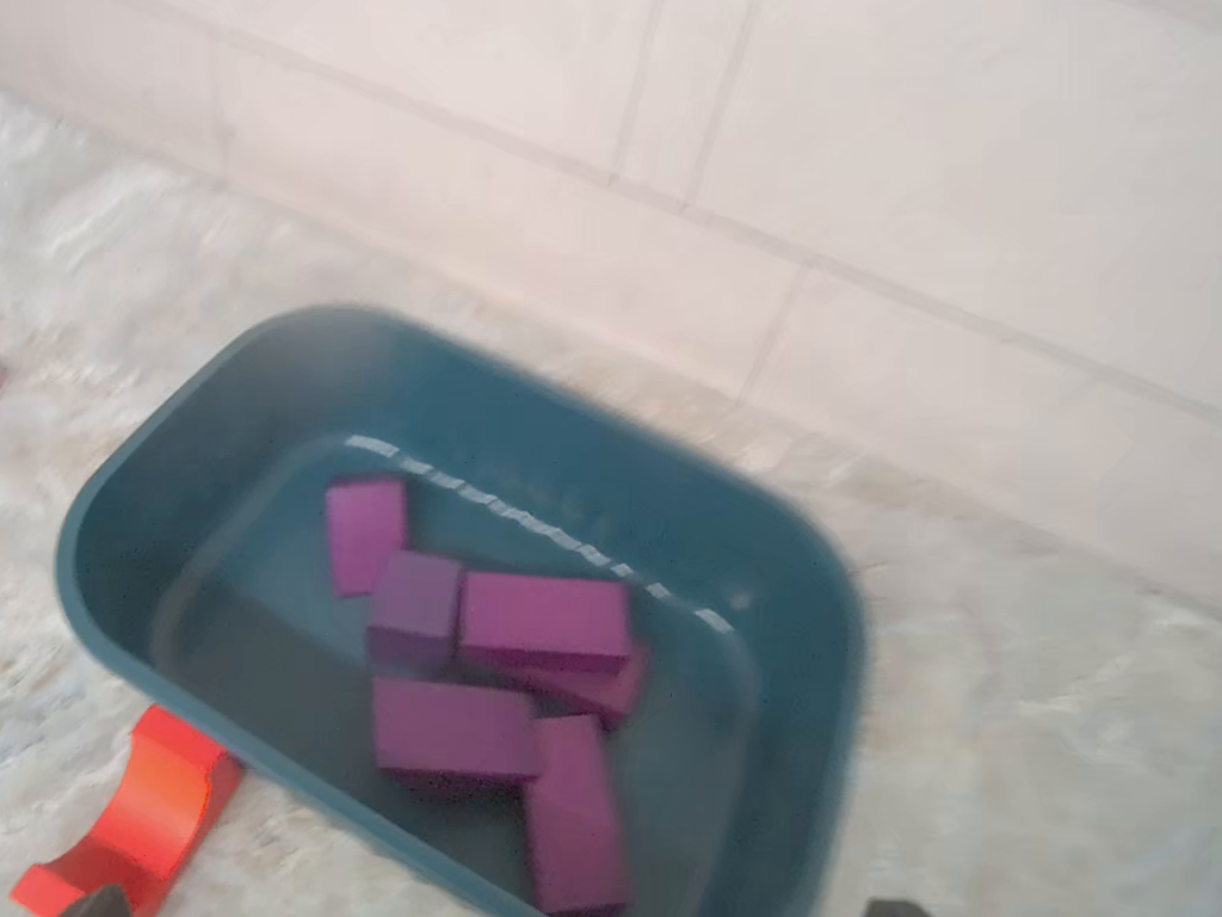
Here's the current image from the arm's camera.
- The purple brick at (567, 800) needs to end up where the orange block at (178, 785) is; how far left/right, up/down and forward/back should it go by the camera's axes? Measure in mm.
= left by 124, then up by 11, then back by 16
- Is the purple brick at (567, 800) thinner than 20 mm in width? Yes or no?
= No.
